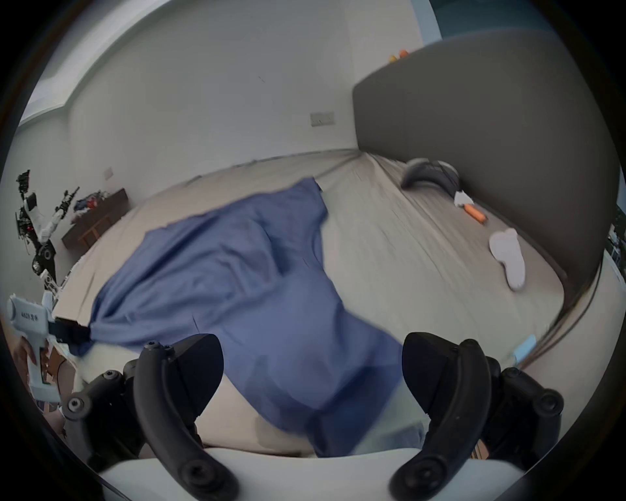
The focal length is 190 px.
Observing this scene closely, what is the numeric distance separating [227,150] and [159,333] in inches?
55.36

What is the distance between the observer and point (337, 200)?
17.22 inches

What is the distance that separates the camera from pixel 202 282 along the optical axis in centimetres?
26.7

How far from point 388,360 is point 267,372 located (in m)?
0.117

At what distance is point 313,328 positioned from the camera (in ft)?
0.595

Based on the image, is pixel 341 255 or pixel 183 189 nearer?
pixel 341 255

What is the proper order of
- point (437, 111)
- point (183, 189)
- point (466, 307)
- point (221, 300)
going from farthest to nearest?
point (183, 189) → point (437, 111) → point (221, 300) → point (466, 307)

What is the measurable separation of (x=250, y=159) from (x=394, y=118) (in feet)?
3.488

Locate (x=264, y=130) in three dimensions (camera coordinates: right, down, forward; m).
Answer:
(-0.355, -0.877, 1.145)

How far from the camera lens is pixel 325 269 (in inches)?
10.10

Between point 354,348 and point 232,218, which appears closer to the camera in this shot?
point 354,348

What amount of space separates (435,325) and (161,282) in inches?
17.33

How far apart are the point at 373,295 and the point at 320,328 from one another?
0.077 meters

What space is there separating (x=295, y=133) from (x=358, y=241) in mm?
1242

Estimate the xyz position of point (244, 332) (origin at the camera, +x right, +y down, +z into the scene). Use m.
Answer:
(-0.080, 0.095, 0.193)

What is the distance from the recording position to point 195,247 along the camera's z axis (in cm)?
36.1

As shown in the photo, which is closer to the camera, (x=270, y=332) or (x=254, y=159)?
(x=270, y=332)

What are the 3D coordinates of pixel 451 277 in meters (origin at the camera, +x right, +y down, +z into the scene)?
(0.190, 0.036, 0.208)

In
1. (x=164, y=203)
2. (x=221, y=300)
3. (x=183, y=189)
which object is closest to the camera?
(x=221, y=300)

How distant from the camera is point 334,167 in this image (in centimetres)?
71.9

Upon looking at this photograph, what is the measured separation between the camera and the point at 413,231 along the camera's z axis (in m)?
0.299

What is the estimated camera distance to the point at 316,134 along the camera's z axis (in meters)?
1.199

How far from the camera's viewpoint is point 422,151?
0.528 metres
